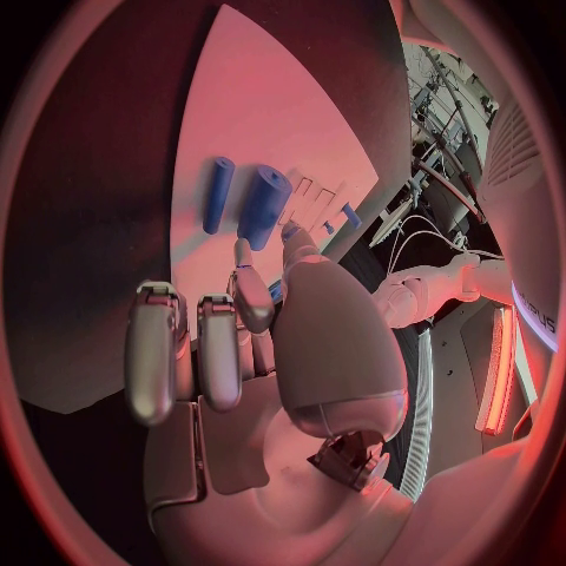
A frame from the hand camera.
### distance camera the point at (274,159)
approximately 12.4 cm

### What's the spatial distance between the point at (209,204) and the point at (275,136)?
approximately 6.8 cm

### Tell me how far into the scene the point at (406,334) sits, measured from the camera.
approximately 204.4 cm

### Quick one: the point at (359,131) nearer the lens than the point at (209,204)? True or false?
false

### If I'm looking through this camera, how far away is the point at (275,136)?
approximately 10.6 cm

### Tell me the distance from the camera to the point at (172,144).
approximately 7.0 cm

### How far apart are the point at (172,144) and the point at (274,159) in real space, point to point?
approximately 8.3 cm

